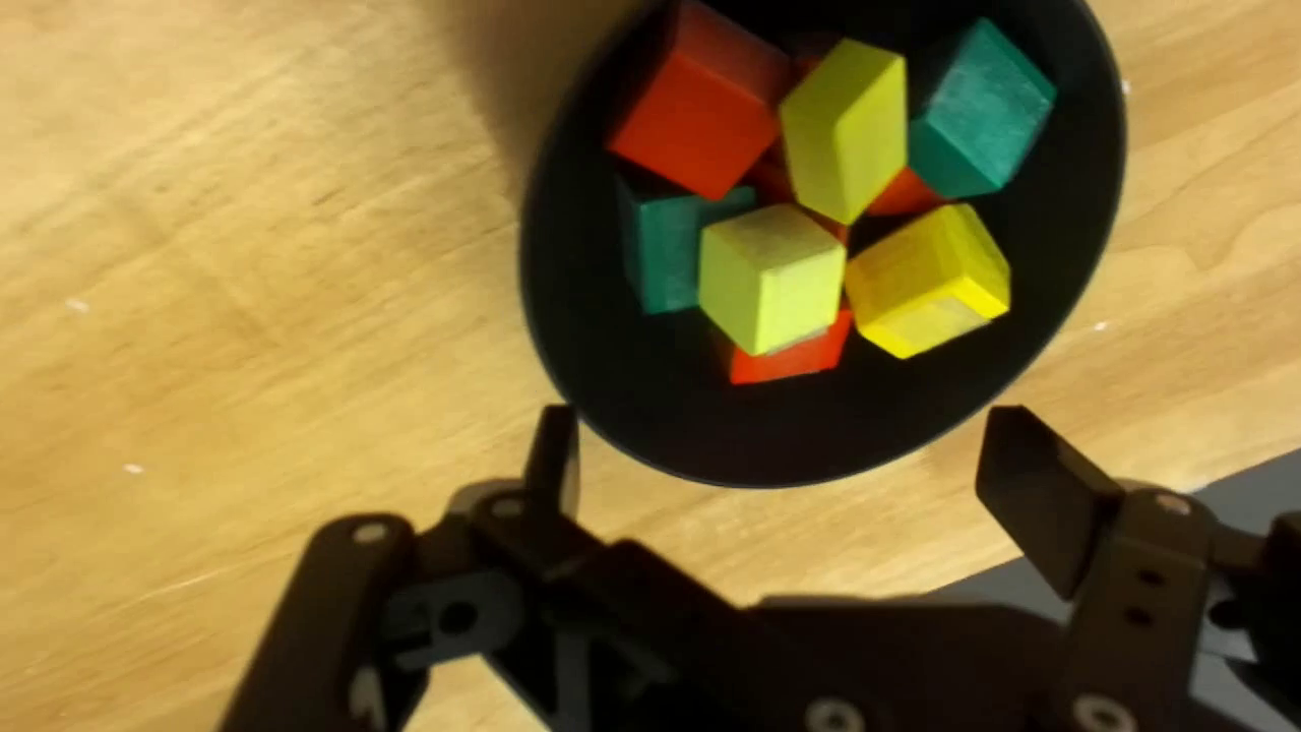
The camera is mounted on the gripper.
If the picture were rotated 270 degrees clockwise, would the teal block at (987, 112) appear below or above the red block at (700, 123)? Return JSON.
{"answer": "above"}
Suppose the camera were aimed squarely at the pale yellow block at (771, 280). Which way, left or right, should it pan to center the teal block at (987, 112)? Return JSON.
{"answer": "right"}
